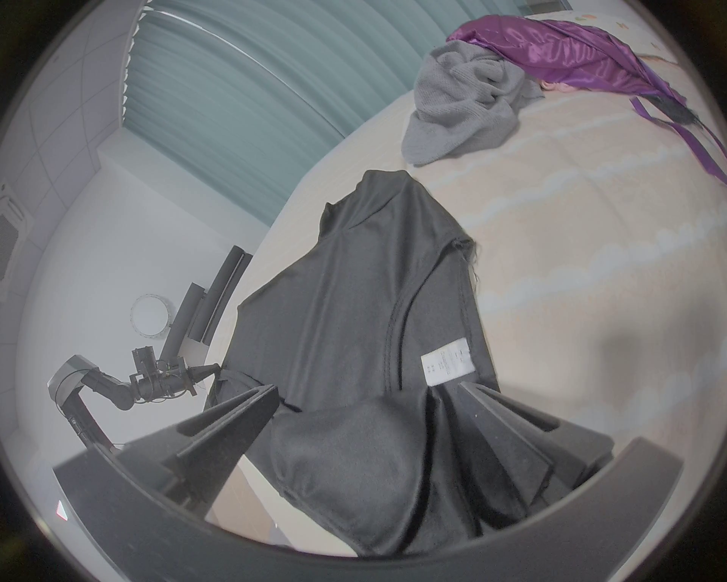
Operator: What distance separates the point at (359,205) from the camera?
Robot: 11.9 inches
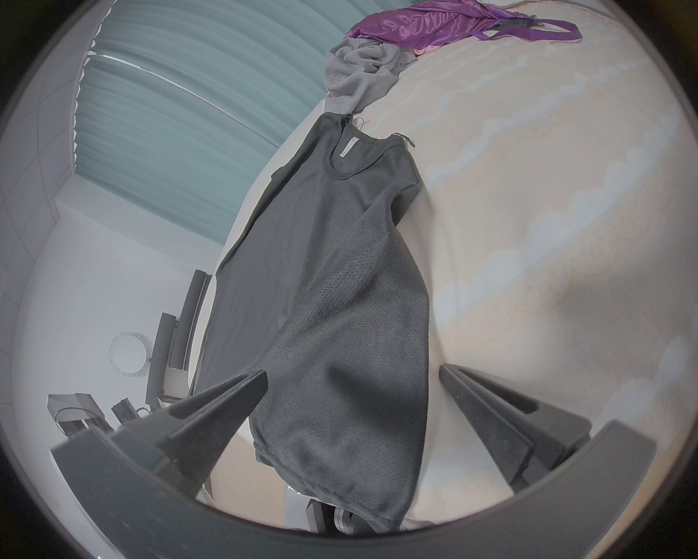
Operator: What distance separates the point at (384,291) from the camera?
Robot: 4.0 inches
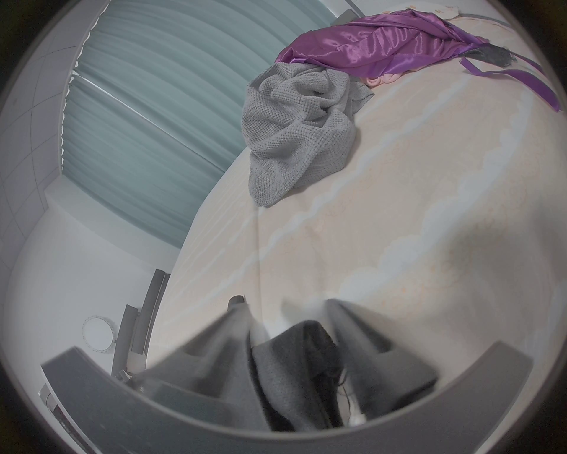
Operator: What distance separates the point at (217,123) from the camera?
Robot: 43.8 inches
